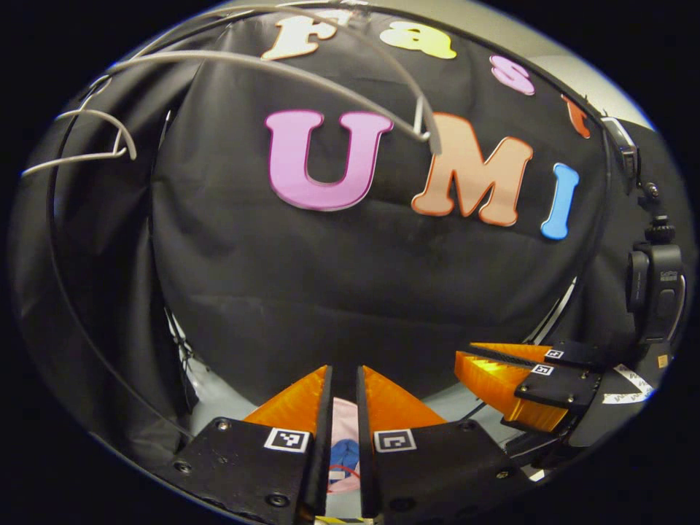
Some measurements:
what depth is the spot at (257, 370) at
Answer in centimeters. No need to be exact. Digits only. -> 67
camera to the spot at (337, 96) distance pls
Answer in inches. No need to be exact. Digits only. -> 16
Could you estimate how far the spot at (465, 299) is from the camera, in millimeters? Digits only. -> 605
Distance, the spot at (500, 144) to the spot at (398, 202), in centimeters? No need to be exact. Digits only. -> 32
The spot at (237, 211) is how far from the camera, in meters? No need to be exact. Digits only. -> 0.53
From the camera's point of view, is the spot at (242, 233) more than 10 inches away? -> Yes
